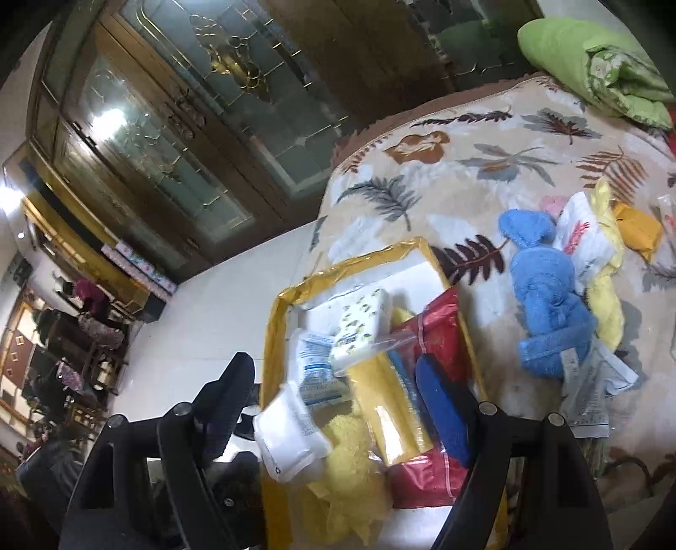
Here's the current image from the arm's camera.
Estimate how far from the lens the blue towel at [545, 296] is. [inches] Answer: I'd estimate 5.9in.
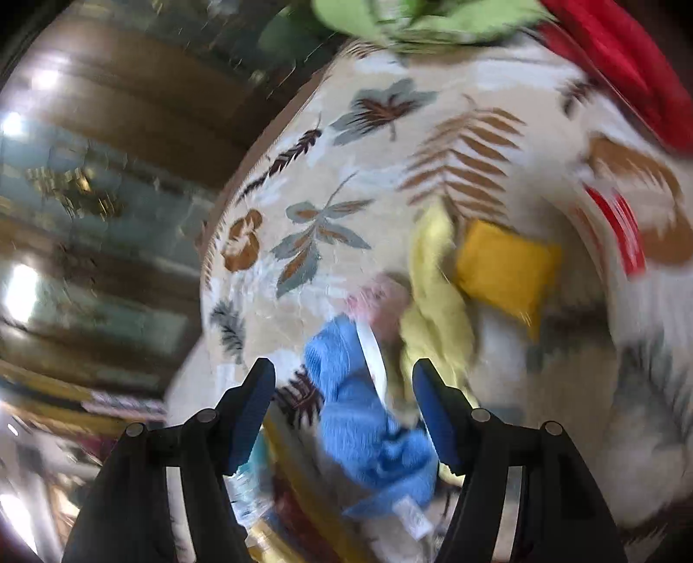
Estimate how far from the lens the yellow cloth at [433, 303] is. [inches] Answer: I'd estimate 6.5in.
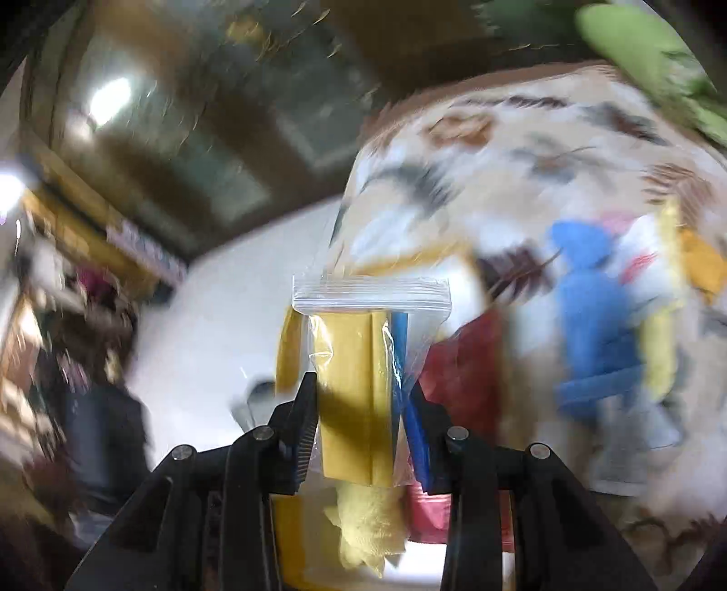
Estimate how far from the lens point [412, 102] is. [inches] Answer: I'd estimate 19.5in.
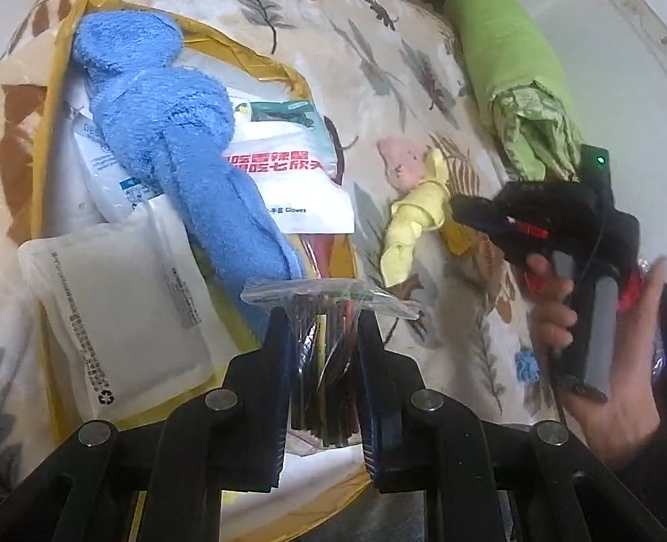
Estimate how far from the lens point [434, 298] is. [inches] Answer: I'd estimate 16.5in.
